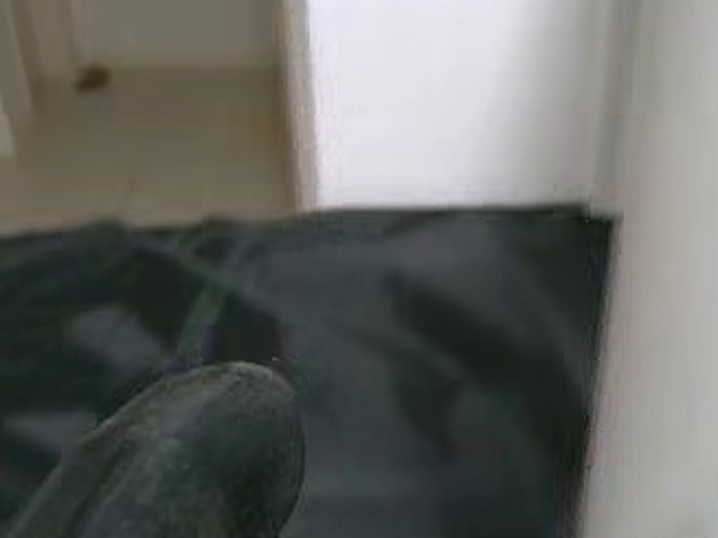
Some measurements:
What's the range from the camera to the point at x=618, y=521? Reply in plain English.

The point at x=618, y=521 sits about 14.6 cm away.

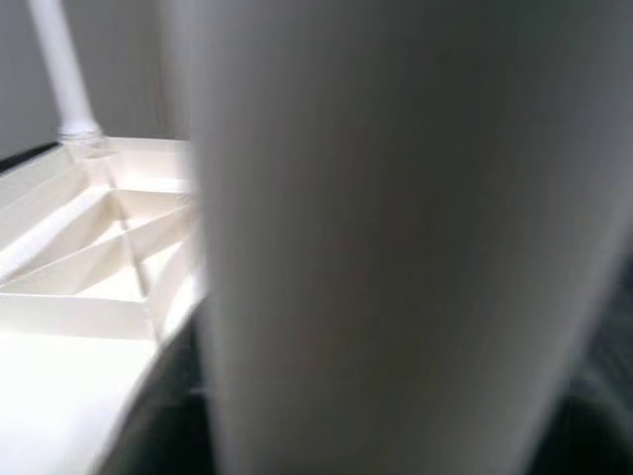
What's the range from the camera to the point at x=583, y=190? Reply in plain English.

The point at x=583, y=190 sits about 5.1 cm away.

